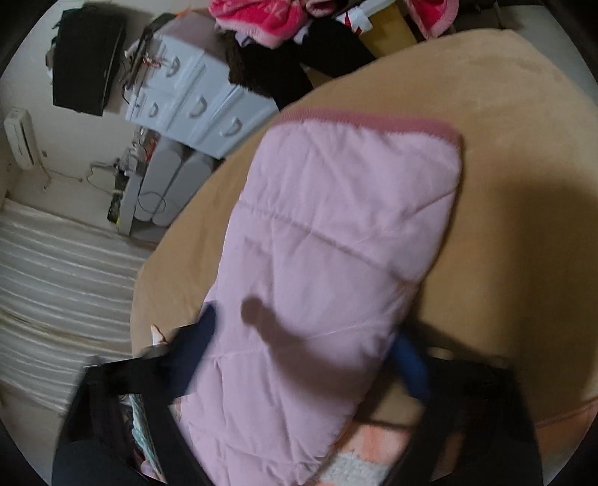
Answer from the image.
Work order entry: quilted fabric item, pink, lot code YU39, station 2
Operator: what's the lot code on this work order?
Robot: YU39
Operator: Could you check if the spot at (373, 252) is closer to the camera than 5 inches? True or false?
Robot: true
Operator: I want to know how far the spot at (142, 190) is from the camera. A rough figure will do.
Robot: 52 inches
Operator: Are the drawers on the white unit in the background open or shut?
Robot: The drawers look shut.
Operator: how far away is the spot @ (336, 243) from the camera in this shot
A rough figure will do.
Robot: 4 inches
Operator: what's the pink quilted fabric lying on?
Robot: a tan/brown surface
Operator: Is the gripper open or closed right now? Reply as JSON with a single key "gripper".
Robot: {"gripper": "open"}
